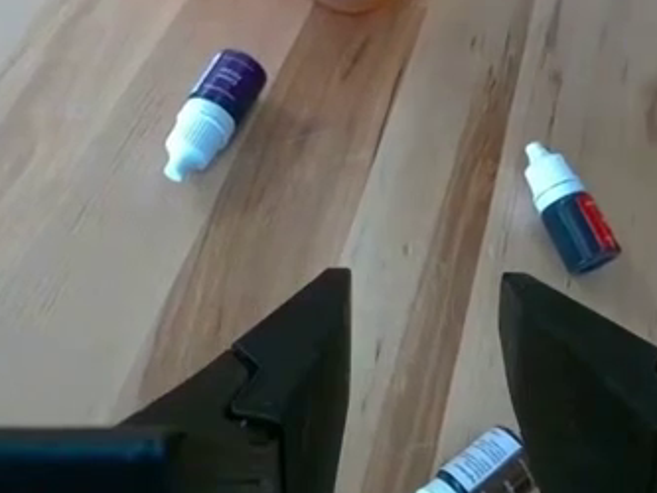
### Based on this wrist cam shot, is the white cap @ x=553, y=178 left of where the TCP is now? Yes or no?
no

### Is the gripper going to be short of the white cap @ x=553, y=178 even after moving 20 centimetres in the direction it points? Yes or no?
no

